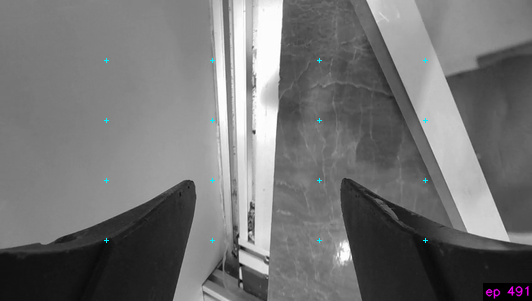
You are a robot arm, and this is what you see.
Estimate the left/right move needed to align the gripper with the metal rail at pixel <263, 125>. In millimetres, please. left by 2 mm
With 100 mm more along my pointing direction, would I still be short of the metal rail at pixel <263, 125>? no
